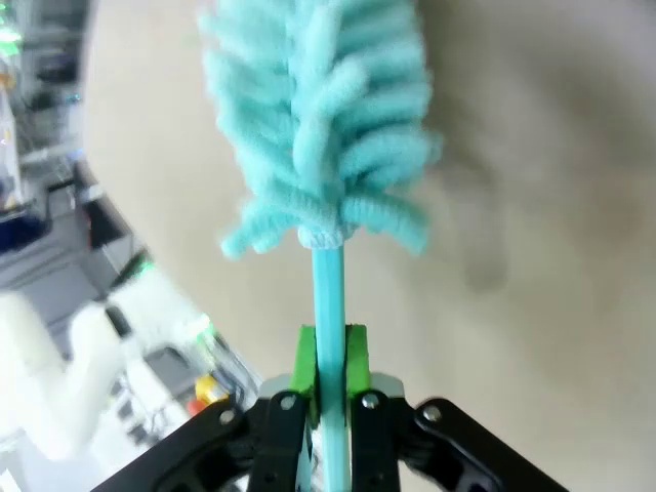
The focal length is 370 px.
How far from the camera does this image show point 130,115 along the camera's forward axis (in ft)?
1.098

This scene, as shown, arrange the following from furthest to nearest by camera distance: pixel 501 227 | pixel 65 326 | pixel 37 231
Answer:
pixel 65 326 > pixel 37 231 > pixel 501 227

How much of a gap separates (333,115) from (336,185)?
2.0cm

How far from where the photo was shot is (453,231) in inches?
7.43

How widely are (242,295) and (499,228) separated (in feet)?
0.756

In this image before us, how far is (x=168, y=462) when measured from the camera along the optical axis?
0.076 meters

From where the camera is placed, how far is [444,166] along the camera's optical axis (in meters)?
0.178

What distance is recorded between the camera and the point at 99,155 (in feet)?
1.359

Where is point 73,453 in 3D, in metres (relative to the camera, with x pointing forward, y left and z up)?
(0.377, 0.355, -0.278)

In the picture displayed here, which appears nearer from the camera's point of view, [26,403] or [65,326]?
[26,403]

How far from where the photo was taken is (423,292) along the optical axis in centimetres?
21.5

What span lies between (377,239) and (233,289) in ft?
0.550

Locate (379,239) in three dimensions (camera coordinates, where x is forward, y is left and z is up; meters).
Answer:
(0.219, -0.031, 0.009)

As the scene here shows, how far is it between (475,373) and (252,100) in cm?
20.1

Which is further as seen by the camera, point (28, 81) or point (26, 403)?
point (28, 81)

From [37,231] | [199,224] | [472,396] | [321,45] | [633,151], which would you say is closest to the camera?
[321,45]

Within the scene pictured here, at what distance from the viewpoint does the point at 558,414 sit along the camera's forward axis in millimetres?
187

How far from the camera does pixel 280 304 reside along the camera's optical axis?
0.300 meters

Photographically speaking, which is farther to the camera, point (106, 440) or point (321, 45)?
point (106, 440)

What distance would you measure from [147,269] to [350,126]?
0.541 metres

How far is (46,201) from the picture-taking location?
171.3cm

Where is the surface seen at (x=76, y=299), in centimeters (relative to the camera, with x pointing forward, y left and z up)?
(310.7, 251.4, -45.7)

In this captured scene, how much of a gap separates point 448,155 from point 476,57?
0.051 meters
